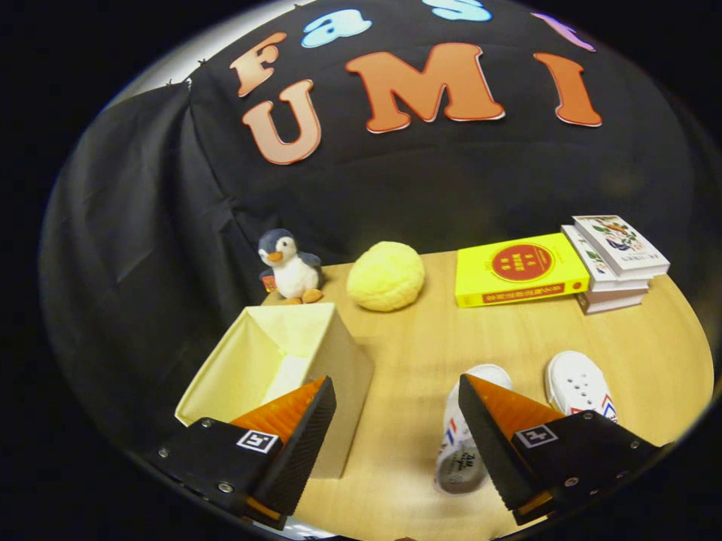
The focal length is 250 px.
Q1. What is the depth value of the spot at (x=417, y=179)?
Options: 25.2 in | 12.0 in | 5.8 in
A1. 25.2 in

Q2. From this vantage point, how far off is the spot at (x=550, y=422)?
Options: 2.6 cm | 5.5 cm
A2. 5.5 cm

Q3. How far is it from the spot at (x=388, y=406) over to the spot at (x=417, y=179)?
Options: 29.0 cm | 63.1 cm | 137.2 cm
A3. 63.1 cm

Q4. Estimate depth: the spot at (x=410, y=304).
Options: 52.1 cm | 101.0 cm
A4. 52.1 cm

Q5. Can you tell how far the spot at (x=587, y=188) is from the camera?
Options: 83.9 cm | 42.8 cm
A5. 42.8 cm

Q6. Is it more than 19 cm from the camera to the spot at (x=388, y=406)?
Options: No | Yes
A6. Yes

